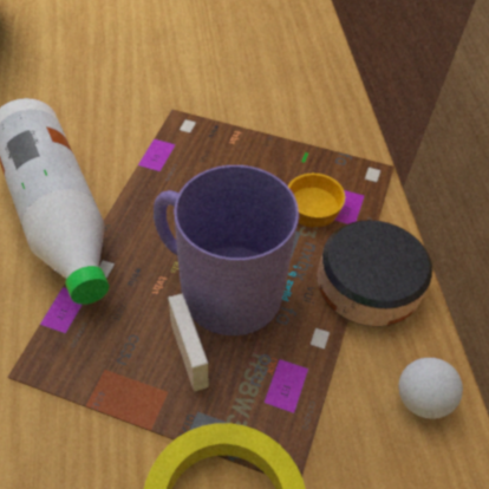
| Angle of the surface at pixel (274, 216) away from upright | 0 deg |
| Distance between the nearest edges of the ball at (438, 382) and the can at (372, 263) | 4.0 centimeters |
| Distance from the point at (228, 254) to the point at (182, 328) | 10.2 centimeters |
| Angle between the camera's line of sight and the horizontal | 52 deg |
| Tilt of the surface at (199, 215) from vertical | 0 deg |
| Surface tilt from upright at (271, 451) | 90 deg |
